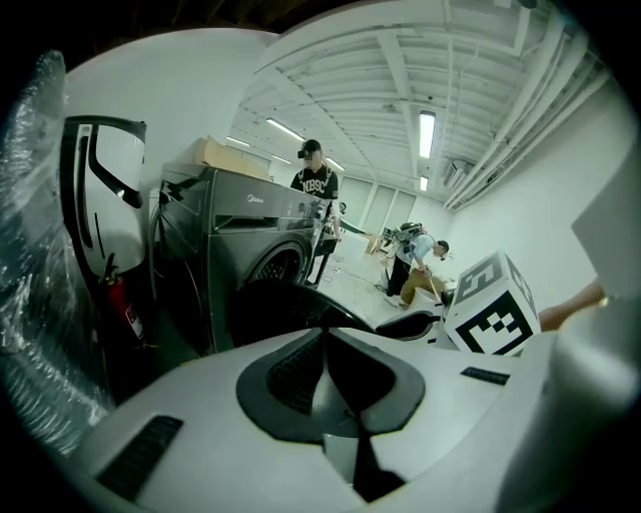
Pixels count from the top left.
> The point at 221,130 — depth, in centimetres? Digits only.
112.6
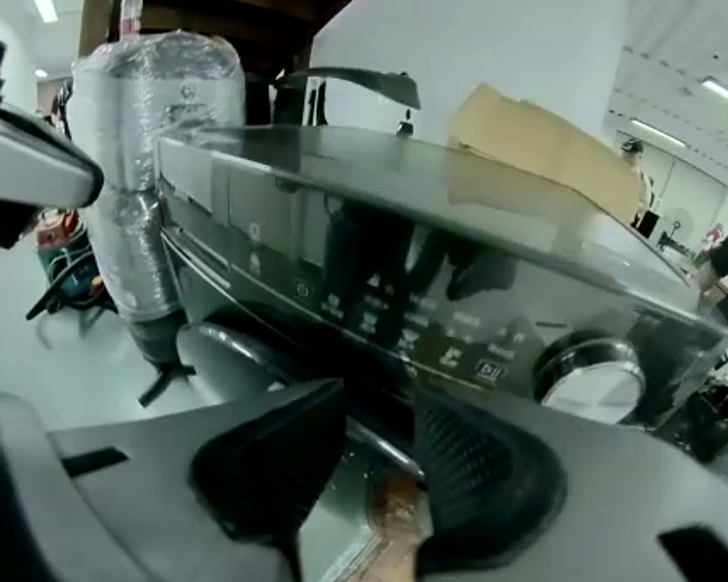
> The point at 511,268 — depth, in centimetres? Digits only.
10.9
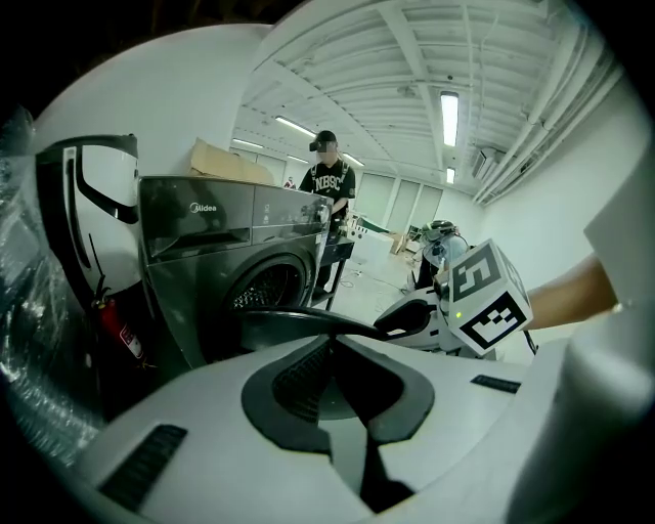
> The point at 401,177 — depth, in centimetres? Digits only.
462.2
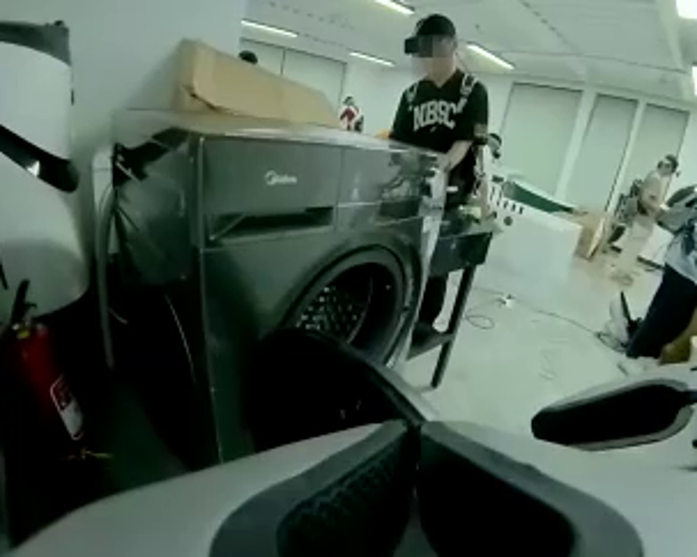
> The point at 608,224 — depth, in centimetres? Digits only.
383.7
